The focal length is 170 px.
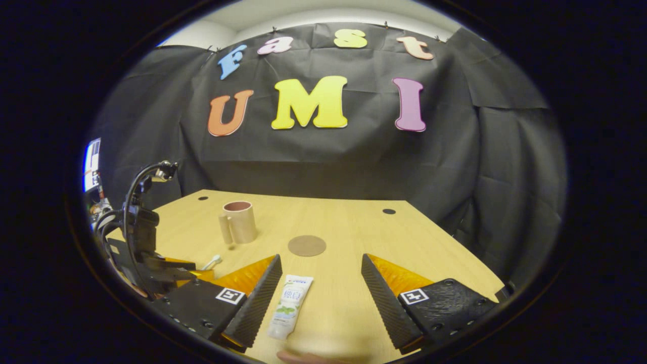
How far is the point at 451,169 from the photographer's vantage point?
57.3cm

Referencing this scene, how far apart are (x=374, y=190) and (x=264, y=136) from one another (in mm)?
567

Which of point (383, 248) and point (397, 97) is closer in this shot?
point (383, 248)

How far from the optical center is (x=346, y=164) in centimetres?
66.2

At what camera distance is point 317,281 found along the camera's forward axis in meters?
0.245

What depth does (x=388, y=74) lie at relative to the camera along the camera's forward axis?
0.553 m

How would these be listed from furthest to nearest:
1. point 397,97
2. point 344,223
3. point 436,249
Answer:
point 397,97 > point 344,223 > point 436,249

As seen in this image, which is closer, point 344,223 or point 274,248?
point 274,248

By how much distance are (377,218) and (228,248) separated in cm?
45.8

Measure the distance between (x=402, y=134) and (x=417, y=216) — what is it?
0.378 m

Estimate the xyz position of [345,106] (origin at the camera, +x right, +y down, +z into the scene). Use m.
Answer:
(0.092, -0.390, 0.617)

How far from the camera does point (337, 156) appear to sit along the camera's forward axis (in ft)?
2.146

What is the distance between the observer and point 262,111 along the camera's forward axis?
0.658 metres

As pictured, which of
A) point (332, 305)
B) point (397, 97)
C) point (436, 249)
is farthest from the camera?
point (397, 97)

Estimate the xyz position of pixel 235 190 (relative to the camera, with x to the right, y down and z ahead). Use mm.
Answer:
(-453, 24, 732)

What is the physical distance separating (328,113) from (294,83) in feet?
0.883

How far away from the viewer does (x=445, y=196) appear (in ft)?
2.008

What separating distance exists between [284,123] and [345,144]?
29.4 centimetres

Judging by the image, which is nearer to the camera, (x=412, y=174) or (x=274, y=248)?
(x=274, y=248)

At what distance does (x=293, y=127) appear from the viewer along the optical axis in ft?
2.150

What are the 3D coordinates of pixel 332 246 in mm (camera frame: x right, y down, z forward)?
(19, 163, 359)

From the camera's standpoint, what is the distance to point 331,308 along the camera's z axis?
7.09 inches

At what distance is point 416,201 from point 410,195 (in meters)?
0.047
